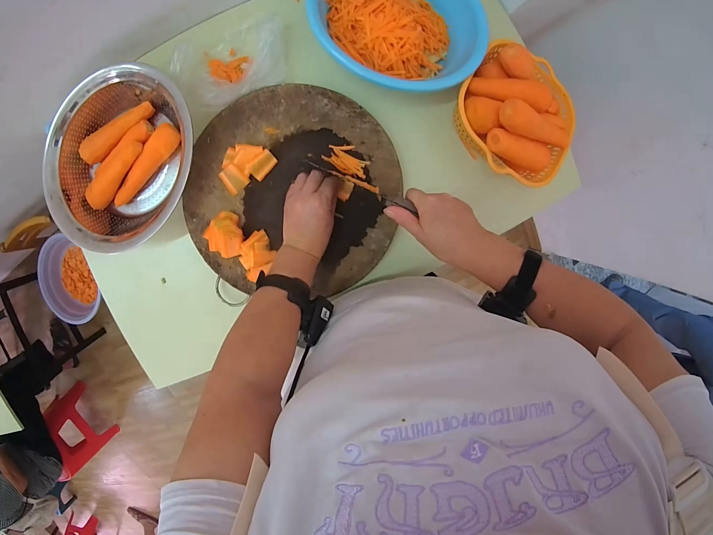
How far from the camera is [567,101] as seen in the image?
46.4cm

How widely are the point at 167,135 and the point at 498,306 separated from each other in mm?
534

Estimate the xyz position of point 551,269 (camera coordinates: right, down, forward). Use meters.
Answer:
(0.215, 0.006, 0.320)

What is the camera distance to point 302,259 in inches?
16.63

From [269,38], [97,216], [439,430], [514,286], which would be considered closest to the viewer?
[439,430]

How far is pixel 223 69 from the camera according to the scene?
1.460ft

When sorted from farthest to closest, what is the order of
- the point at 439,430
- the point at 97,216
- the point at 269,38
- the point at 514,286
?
the point at 97,216 > the point at 269,38 > the point at 514,286 > the point at 439,430

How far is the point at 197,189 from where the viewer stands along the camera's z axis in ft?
1.50

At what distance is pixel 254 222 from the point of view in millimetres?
488

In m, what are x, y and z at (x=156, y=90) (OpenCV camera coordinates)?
(-0.302, -0.268, 0.386)

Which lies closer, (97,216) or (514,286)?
(514,286)

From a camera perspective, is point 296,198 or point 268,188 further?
point 268,188

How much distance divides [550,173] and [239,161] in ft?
1.69

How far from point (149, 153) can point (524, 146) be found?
592 millimetres

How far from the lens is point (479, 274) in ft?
1.20

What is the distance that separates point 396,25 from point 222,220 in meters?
0.39

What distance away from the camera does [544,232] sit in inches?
48.11

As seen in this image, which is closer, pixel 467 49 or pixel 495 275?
pixel 495 275

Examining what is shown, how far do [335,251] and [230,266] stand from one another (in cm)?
16.6

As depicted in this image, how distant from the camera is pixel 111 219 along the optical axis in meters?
0.46

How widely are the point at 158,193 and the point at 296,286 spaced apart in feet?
1.03

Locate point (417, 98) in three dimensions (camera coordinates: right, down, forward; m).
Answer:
(0.117, -0.303, 0.542)

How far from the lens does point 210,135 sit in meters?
0.45
